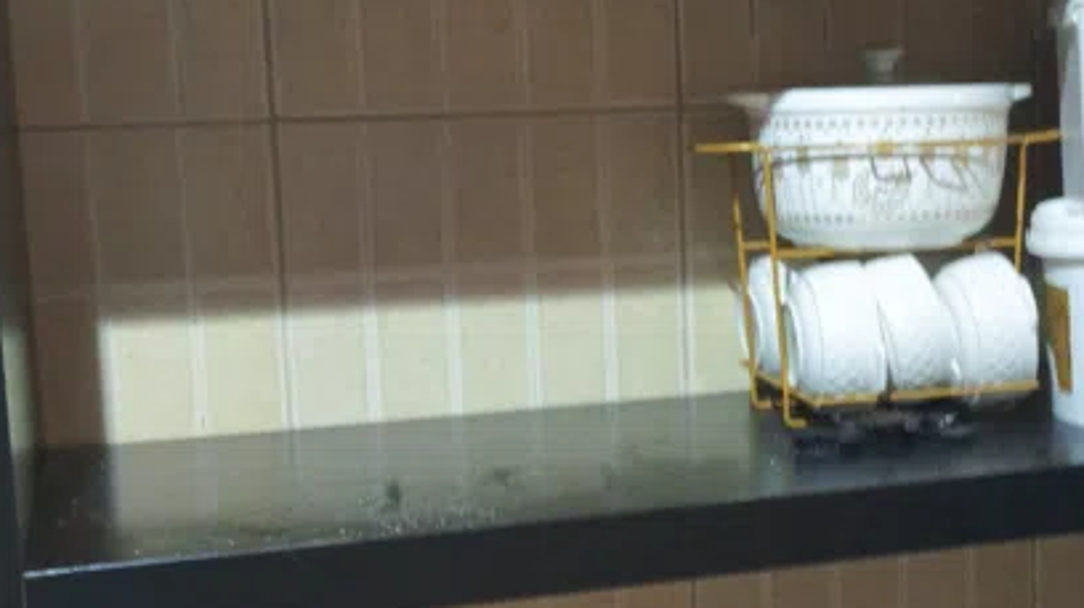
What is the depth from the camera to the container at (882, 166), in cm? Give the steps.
Edge pixels: (733, 100), (1031, 94)
True span across the view ≈ 22.0 cm
Span in the image = √((1031 − 733)² + (100 − 94)²) = 298 px
Focal length ≈ 1830 px
Distance from the camera = focal length × true span / span in the image = 1830 × 22.0 / 298 = 135.1 cm
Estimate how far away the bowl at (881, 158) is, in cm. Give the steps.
Edge pixels: (731, 101), (1030, 96)
True span across the view ≈ 22.1 cm
Span in the image = √((1030 − 731)² + (101 − 96)²) = 299 px
Distance from the camera = focal length × true span / span in the image = 1830 × 22.1 / 299 = 135.3 cm
